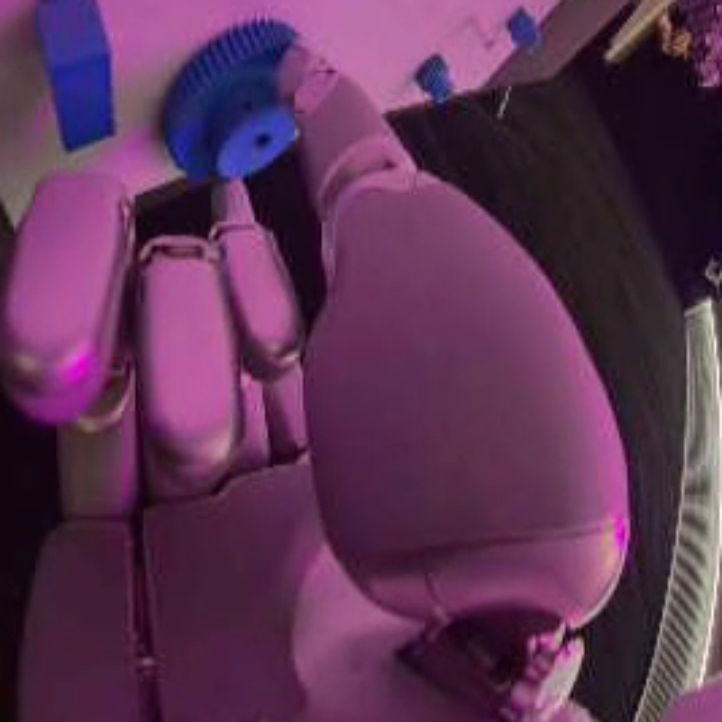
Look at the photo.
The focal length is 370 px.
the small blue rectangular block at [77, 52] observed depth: 0.040 metres
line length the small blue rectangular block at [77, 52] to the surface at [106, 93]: 0.010 metres
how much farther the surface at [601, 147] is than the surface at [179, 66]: 1.715 metres
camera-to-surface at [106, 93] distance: 0.050 metres
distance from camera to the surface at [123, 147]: 0.099 metres
